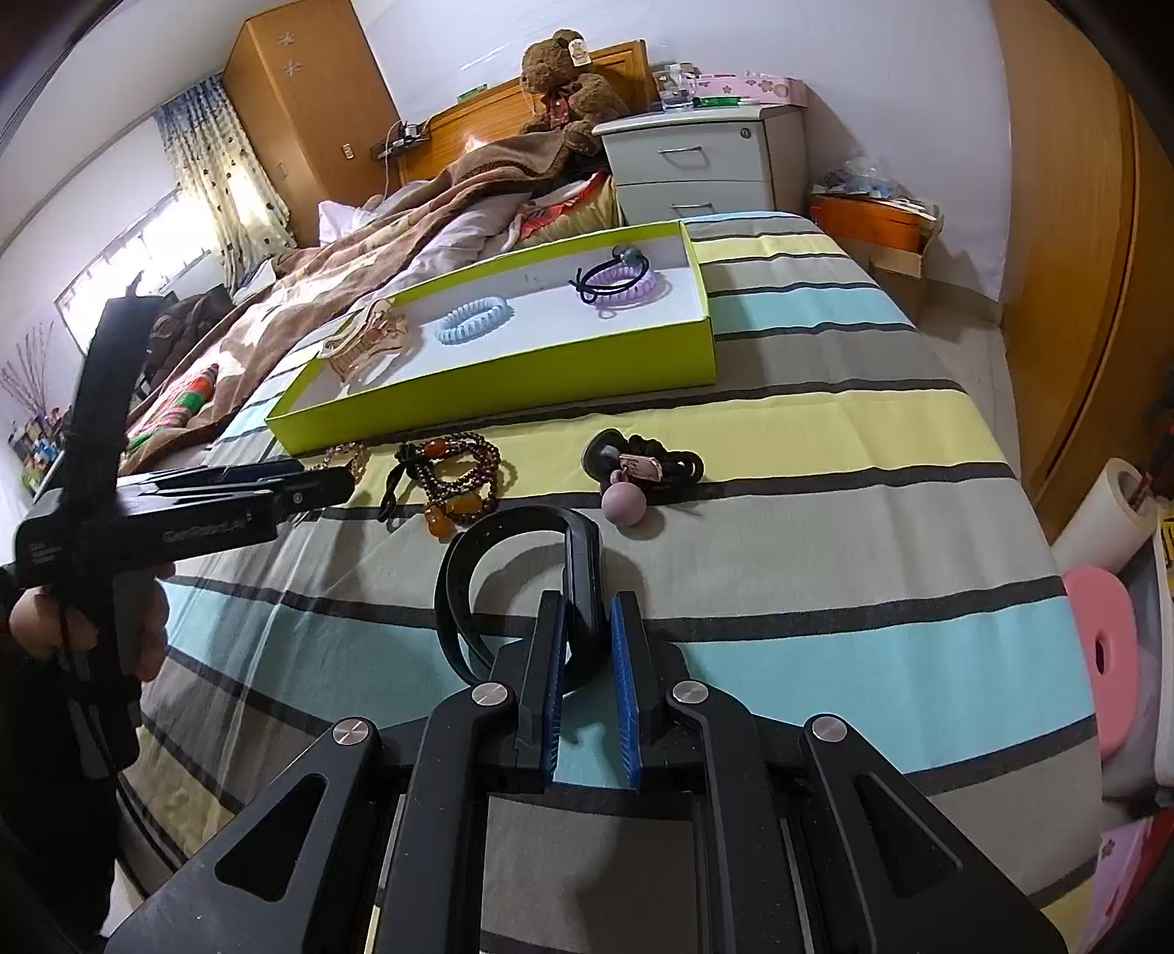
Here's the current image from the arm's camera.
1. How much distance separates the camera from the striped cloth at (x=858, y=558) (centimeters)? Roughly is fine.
12cm
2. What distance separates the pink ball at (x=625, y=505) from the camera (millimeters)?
150mm
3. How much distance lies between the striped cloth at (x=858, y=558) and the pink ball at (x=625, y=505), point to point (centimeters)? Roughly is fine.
8cm
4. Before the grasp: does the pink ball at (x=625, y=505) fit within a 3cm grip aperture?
yes
